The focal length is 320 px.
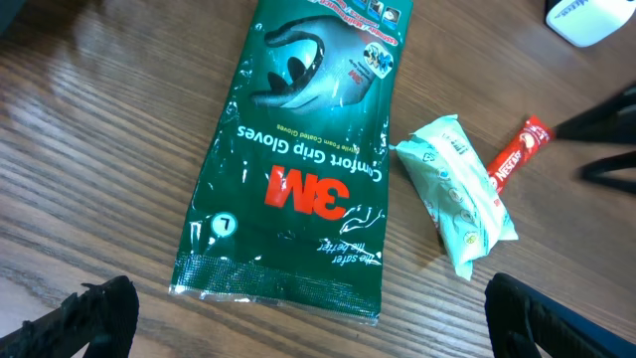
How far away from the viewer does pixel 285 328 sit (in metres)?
0.214

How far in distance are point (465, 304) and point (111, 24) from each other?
13.59 inches

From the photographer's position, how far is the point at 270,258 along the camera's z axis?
0.209m

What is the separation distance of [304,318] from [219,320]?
0.056 m

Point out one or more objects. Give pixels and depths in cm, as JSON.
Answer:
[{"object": "green glove pack", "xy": [297, 170], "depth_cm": 22.7}, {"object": "pale green packet", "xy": [457, 194], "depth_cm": 24.4}]

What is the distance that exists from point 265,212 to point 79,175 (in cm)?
11.3

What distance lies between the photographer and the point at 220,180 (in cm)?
20.9

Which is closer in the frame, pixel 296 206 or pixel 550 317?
pixel 550 317

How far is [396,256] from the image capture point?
0.259 m

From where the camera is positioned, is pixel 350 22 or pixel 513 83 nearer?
pixel 350 22

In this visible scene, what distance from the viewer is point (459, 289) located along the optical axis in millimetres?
274

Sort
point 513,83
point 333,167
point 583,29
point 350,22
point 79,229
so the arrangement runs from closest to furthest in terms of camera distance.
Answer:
point 79,229 → point 333,167 → point 350,22 → point 513,83 → point 583,29

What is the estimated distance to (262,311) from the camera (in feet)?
0.693

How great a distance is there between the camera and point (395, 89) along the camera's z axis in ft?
0.988

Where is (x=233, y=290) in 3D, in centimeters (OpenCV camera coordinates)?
(-5.3, 6.9, 19.9)

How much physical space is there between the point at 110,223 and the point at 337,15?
0.228 meters

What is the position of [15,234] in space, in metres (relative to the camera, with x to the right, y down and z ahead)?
(-0.164, 0.030, 0.173)

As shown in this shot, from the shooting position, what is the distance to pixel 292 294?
0.689 ft
